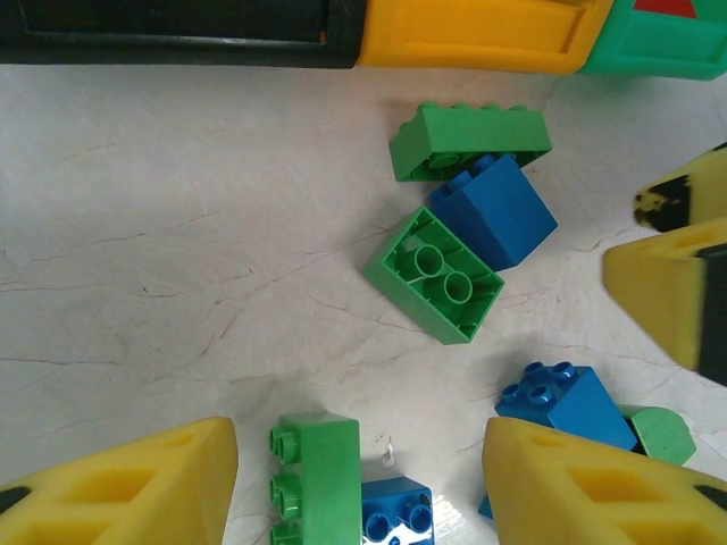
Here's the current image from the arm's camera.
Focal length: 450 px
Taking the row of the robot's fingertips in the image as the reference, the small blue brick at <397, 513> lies below it.
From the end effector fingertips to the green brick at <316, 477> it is 2.0 in.
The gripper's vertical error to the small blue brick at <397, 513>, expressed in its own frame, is 2.7 in down.
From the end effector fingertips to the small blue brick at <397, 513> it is 3.0 in.
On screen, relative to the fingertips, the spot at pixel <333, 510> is lower.
